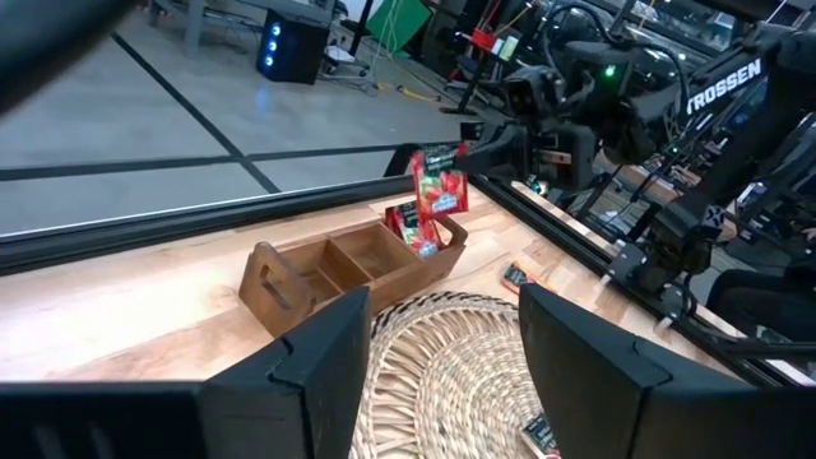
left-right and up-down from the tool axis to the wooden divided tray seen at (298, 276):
Left 10 cm and down 8 cm.
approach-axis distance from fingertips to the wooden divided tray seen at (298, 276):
19 cm.
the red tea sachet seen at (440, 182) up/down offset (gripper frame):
Down 4 cm.
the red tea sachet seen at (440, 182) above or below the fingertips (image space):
Above.
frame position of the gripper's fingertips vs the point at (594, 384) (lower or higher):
Higher.
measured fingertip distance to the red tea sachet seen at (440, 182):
32 cm.
